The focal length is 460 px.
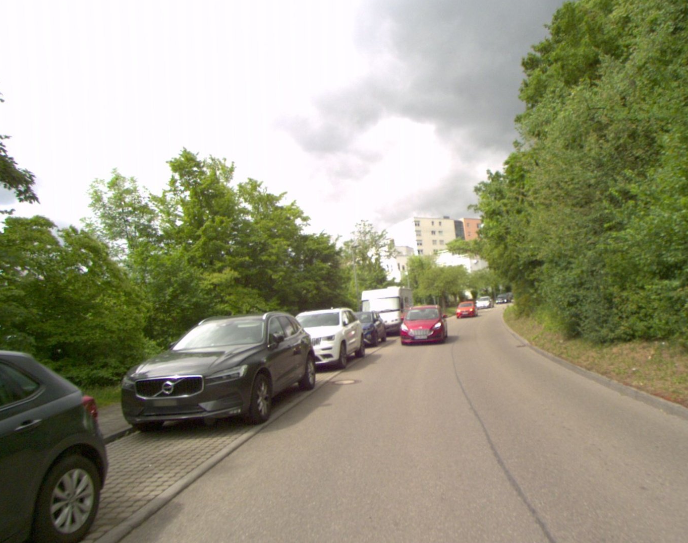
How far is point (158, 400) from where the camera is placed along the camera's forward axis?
6040 mm

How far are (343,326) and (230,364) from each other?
6.99 m

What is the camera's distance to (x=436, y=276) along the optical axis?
163ft

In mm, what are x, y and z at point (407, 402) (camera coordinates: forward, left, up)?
(8090, -1189, -2399)

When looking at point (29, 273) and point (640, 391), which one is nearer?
point (640, 391)

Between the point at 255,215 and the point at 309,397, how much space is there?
18407mm

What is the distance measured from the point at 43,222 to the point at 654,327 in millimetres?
14366

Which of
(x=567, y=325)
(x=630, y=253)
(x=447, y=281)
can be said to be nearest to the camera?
(x=630, y=253)

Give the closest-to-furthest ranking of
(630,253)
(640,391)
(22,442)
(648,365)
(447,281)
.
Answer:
(22,442), (640,391), (648,365), (630,253), (447,281)

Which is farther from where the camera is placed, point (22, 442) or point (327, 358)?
point (327, 358)

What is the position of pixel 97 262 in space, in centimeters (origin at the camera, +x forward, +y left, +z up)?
(1358, 670, 16)

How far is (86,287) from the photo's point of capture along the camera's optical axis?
12.2 metres

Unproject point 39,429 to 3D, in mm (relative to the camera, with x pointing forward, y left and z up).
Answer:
(3221, 2021, -1076)

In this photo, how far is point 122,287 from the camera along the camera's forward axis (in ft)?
48.7

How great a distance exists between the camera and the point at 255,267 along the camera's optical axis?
24415 mm

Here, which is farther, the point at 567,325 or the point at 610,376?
the point at 567,325

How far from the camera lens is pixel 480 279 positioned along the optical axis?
251 ft

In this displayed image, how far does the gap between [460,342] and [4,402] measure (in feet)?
58.3

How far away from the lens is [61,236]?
1297 cm

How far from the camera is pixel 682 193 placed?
6073 millimetres

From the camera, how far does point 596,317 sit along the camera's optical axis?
9905 mm

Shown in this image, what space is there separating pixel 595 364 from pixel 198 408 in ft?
25.4

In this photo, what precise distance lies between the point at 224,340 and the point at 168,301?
30.7 feet
